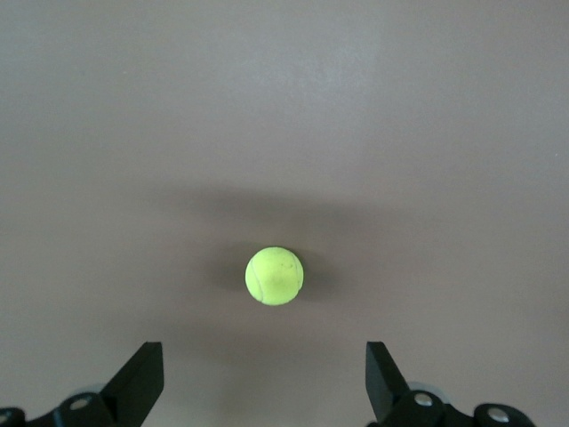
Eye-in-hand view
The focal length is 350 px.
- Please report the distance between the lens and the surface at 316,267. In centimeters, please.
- Roughly 42.3 cm
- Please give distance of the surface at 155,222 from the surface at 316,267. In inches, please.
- Roughly 8.0 in
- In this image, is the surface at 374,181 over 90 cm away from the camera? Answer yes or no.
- No
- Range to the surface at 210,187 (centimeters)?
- Roughly 39.9 cm
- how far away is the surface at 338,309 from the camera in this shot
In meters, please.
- Roughly 0.437 m
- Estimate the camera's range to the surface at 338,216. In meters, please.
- Roughly 0.405 m
